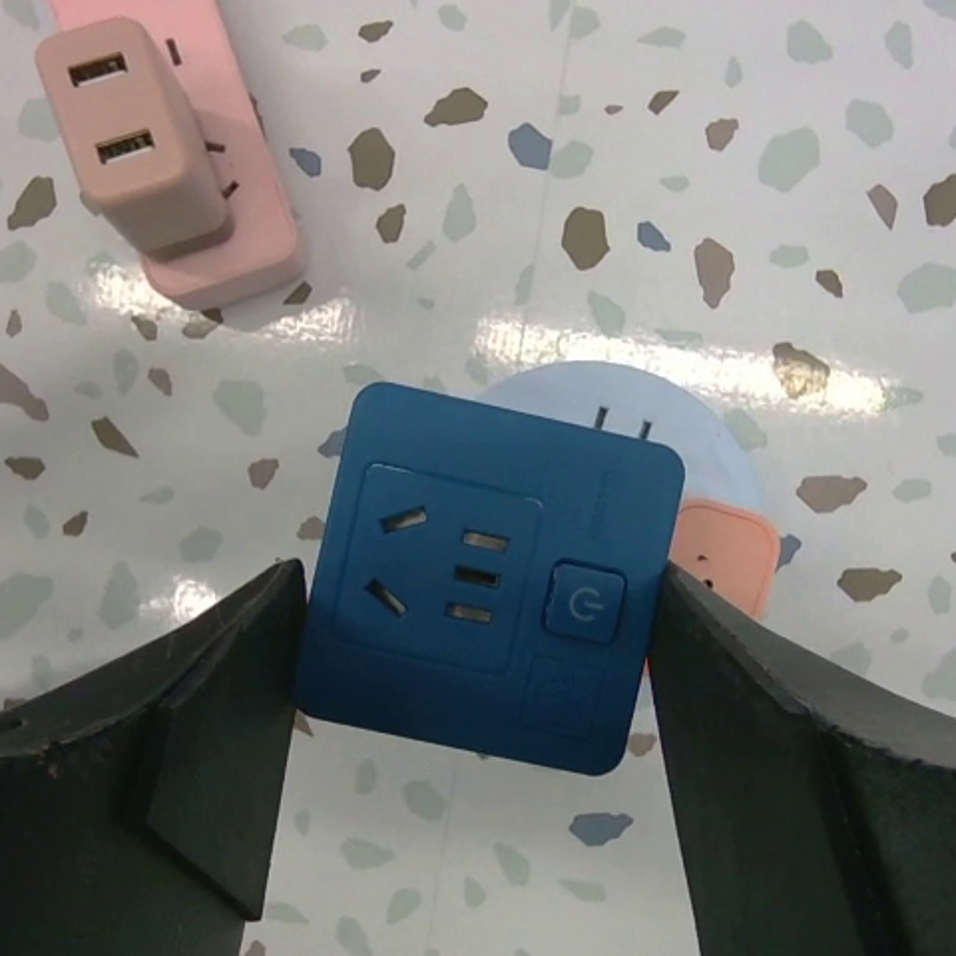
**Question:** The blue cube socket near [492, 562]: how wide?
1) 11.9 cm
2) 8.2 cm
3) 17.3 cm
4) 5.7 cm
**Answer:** 4) 5.7 cm

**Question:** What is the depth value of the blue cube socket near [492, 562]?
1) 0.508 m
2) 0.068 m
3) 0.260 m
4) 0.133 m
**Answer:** 4) 0.133 m

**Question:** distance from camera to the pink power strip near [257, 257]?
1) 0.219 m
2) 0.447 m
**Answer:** 1) 0.219 m

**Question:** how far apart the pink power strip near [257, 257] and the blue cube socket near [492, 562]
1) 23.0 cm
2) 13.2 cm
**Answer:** 2) 13.2 cm

